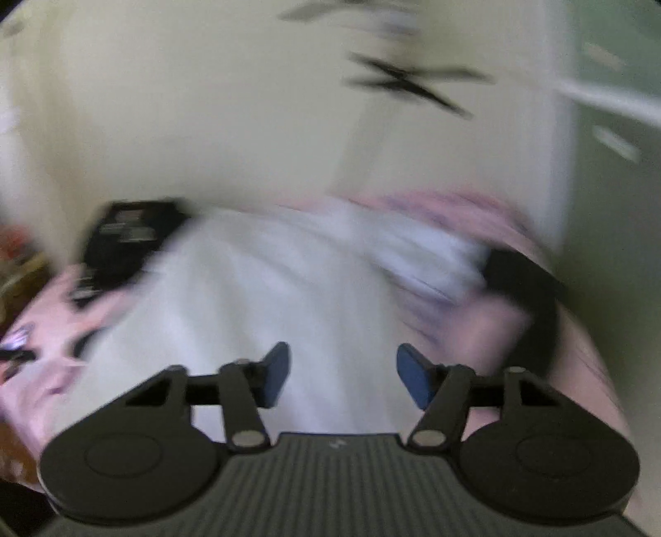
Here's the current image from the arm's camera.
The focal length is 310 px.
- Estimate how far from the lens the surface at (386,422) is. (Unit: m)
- 0.242 metres or so.
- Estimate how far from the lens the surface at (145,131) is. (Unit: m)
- Estimated at 0.595 metres.
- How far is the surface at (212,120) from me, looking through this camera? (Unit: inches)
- The depth is 22.4 inches.
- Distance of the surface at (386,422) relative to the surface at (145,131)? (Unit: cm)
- Just about 80.7 centimetres.
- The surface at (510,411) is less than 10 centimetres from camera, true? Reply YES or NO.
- YES
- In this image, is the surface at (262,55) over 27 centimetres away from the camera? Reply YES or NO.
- YES
